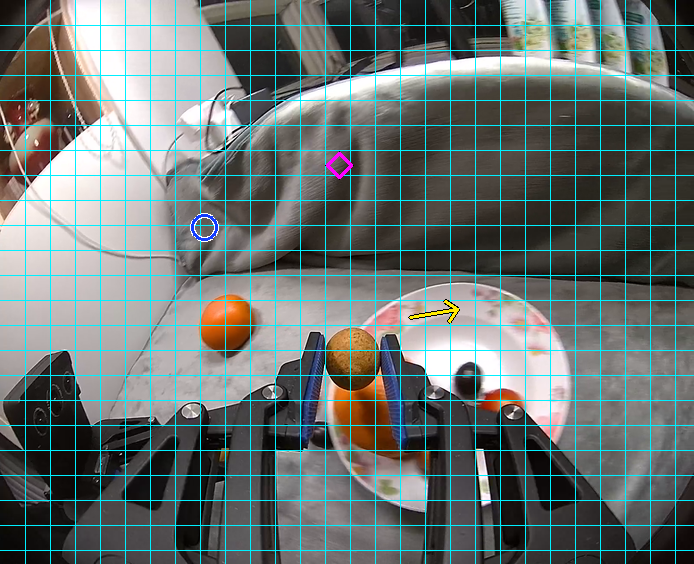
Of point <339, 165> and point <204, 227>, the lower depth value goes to point <339, 165>.
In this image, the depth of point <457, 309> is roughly 21.2 centimetres.
